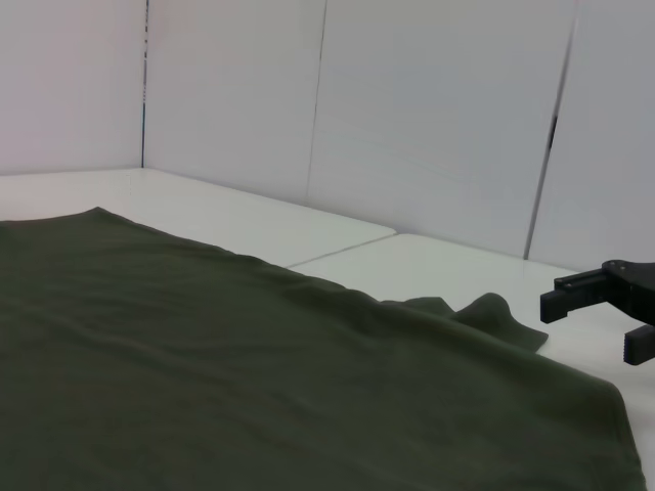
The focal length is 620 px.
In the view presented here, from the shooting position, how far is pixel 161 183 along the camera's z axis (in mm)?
1090

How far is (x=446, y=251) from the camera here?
881 millimetres

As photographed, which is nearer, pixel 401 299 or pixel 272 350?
pixel 272 350

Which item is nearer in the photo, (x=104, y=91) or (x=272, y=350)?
(x=272, y=350)

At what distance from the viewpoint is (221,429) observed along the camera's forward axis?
0.378 metres

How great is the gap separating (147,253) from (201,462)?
389 mm

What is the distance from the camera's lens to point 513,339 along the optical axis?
1.867 feet

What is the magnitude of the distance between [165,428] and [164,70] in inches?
36.09

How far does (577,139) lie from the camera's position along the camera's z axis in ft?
2.701

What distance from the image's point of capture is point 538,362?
49.5 cm

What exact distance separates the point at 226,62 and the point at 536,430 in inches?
33.72

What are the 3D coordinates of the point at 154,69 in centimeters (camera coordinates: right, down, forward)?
(-30.8, -33.6, 116.4)

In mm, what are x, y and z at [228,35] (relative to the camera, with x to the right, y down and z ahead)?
(-156, -366, 1068)

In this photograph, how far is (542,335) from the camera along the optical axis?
1.938 feet

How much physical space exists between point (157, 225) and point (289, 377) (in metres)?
0.436

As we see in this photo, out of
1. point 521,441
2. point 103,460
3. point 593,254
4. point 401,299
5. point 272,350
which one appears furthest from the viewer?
point 593,254

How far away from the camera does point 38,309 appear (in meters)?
0.514

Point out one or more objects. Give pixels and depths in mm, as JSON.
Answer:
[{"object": "shirt", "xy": [257, 380], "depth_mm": 442}]
